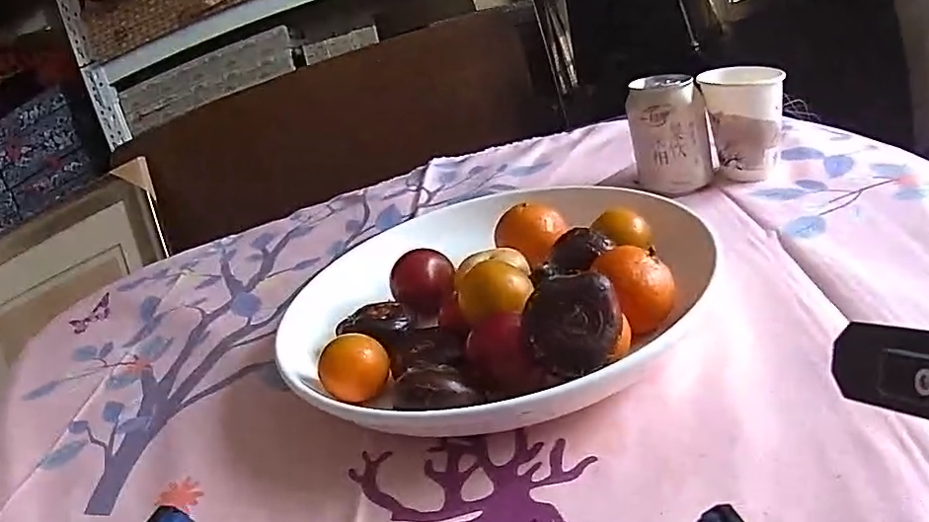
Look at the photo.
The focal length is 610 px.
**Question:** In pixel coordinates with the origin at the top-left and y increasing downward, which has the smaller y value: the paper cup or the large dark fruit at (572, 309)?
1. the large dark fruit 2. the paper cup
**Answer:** 2.

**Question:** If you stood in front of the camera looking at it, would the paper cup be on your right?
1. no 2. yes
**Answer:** 1.

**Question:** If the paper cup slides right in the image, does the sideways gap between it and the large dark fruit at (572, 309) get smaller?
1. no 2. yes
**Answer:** 1.

